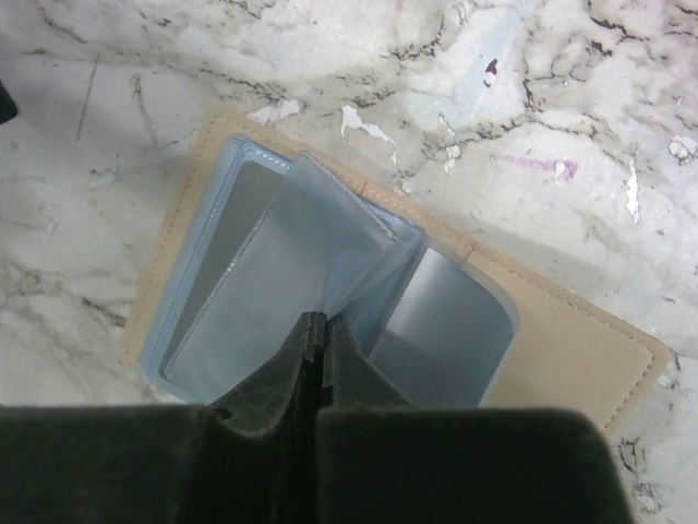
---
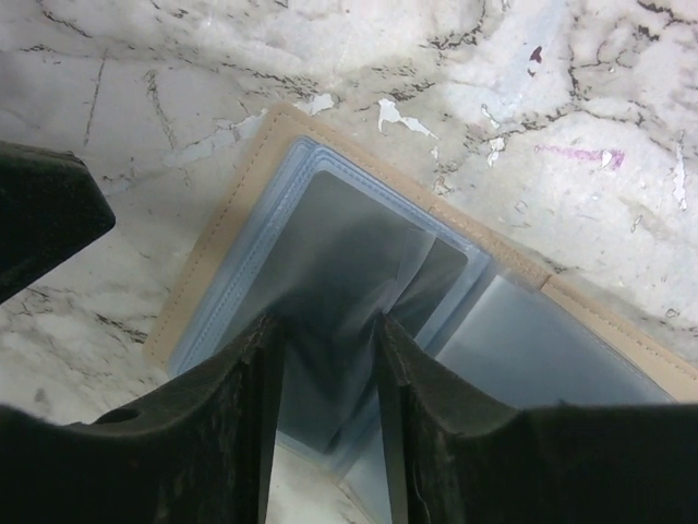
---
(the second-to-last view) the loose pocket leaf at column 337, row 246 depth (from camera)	15.2 cm
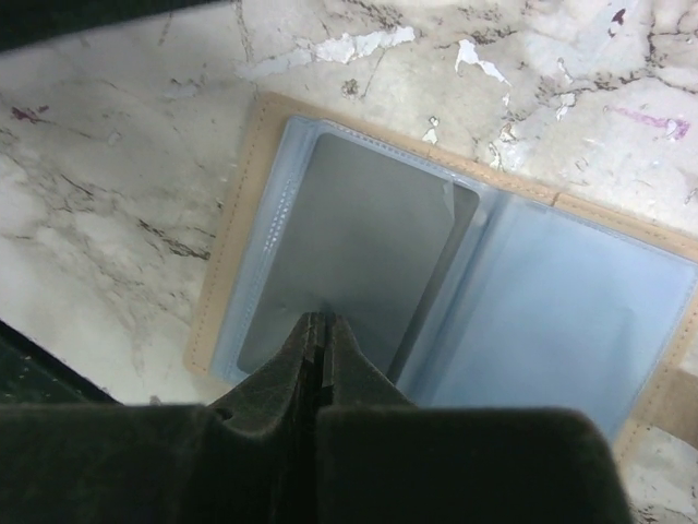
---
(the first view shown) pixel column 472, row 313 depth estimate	15.9 cm
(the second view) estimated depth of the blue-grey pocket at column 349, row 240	15.6 cm
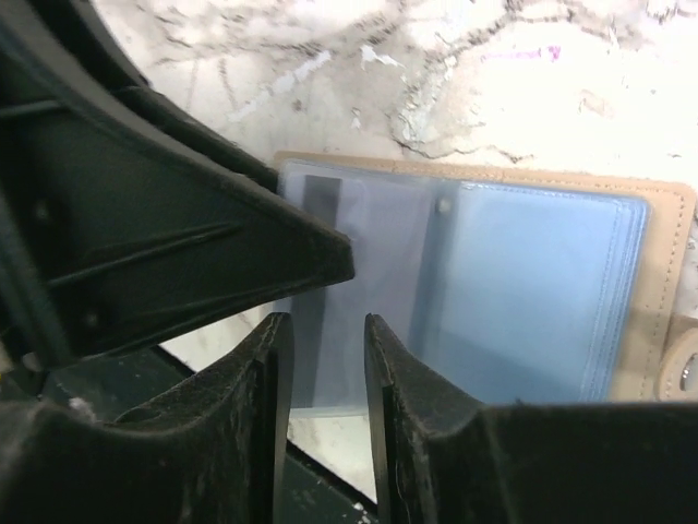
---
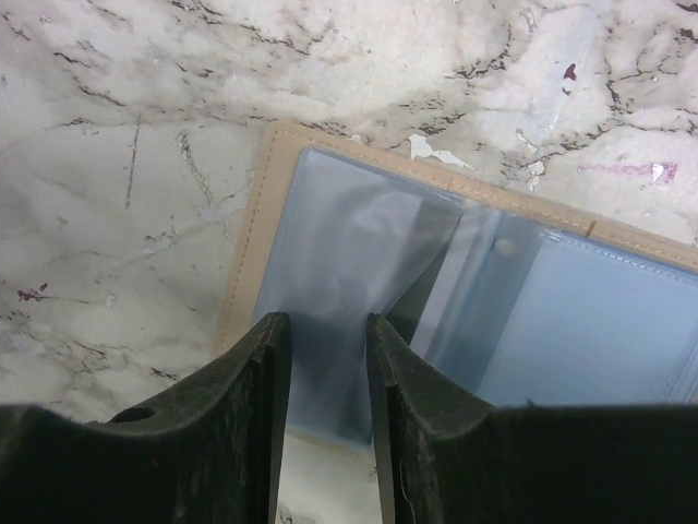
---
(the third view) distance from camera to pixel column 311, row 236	16.3 cm
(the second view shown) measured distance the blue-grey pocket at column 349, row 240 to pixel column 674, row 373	11.6 cm
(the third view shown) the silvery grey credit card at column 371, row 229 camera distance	16.1 cm
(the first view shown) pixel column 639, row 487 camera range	16.2 cm
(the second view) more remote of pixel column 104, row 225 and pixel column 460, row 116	pixel column 460, row 116
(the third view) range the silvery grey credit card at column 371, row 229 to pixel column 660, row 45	10.5 cm
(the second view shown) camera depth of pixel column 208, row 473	7.2 cm
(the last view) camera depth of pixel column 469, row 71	13.7 cm
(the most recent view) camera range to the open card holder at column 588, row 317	14.2 cm
